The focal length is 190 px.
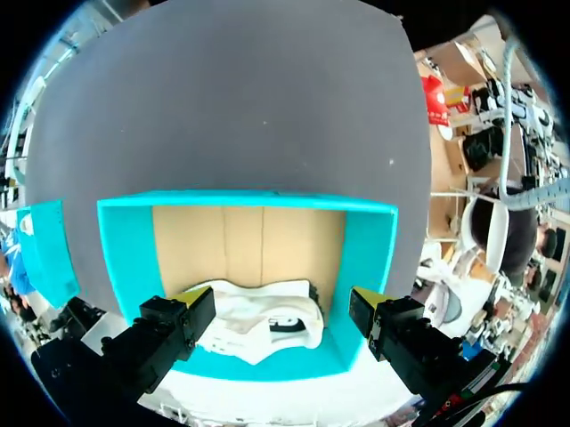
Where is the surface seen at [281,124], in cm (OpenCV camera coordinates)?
(-0.2, -16.0, 29.2)

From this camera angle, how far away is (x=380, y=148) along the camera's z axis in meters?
0.316

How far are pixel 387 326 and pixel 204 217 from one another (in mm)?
302

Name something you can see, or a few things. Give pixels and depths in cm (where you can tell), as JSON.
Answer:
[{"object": "box wall", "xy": [126, 258], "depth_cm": 20.7}, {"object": "shoe", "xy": [268, 325]}]

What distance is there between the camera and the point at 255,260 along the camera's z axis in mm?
324

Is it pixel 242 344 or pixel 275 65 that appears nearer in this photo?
pixel 242 344

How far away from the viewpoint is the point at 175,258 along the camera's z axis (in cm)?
30.8

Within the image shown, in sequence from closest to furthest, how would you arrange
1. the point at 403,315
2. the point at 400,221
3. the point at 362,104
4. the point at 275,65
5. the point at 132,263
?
the point at 403,315 < the point at 132,263 < the point at 275,65 < the point at 362,104 < the point at 400,221

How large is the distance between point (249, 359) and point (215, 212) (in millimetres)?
250

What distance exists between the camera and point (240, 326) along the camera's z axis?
23.6 cm

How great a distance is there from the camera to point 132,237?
0.747 ft

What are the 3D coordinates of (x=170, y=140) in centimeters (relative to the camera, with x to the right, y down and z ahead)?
(-20.3, -14.1, 27.6)

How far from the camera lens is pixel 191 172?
0.291 metres

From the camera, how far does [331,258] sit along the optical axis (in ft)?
1.109

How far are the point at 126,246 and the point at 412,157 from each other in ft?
1.844

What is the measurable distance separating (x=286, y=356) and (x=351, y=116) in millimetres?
465

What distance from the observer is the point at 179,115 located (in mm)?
269

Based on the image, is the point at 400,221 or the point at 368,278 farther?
the point at 400,221
